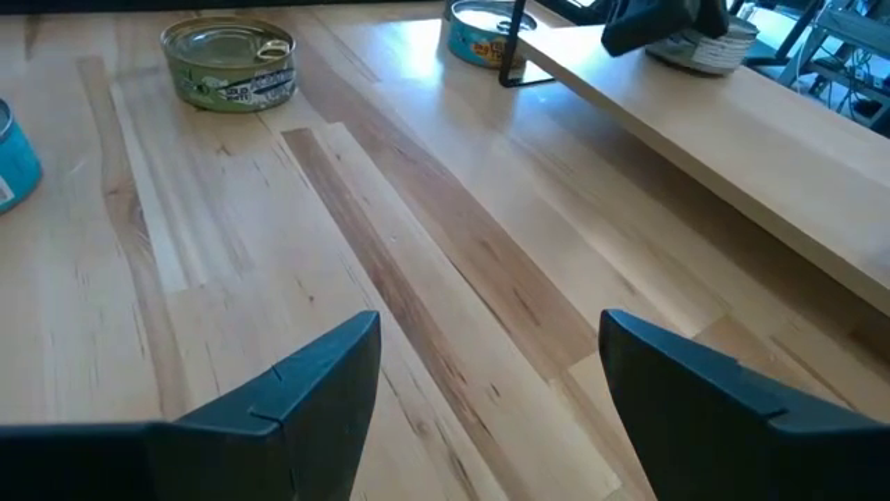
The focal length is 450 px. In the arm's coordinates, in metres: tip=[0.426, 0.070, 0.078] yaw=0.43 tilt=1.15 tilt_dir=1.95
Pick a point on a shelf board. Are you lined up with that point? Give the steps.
Shelf board: at (737, 125)
Where the gripper would land if lowered straight down: (451, 463)
Gap right in the picture ≈ 0.201 m
Gap up in the picture ≈ 0.229 m
Picture right, in the arm's axes = (cos(yaw), sin(yaw)) = (cos(0.43), sin(0.43)) = (0.909, 0.417)
Picture up, in the arm's axes = (-sin(yaw), cos(yaw)) = (-0.417, 0.909)
Move = gap right × picture right + gap up × picture up = 0.201 × (0.909, 0.417) + 0.229 × (-0.417, 0.909) = (0.087, 0.292) m
Target = tip + move = (0.426, 0.070) + (0.087, 0.292) = (0.513, 0.362) m
Length of the move = √(0.087² + 0.292²) = 0.305 m
Lined up (within 0.02 m)? 0.305 ≥ 0.02, so no
